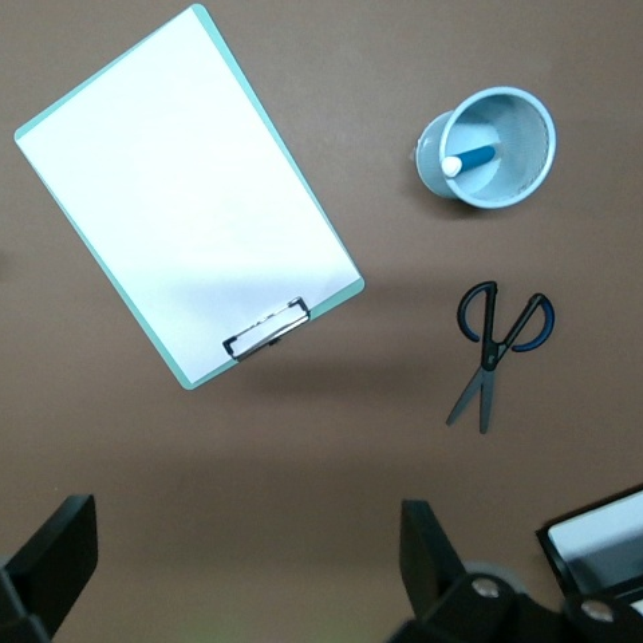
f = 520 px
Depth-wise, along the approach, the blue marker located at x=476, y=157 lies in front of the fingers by 29.0cm.
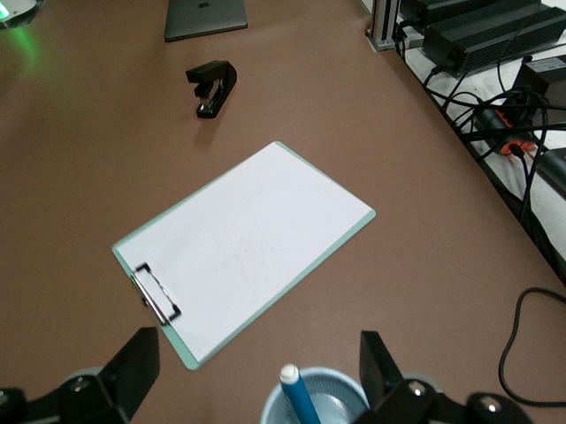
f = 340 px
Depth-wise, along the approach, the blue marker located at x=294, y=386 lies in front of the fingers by 7.7cm.
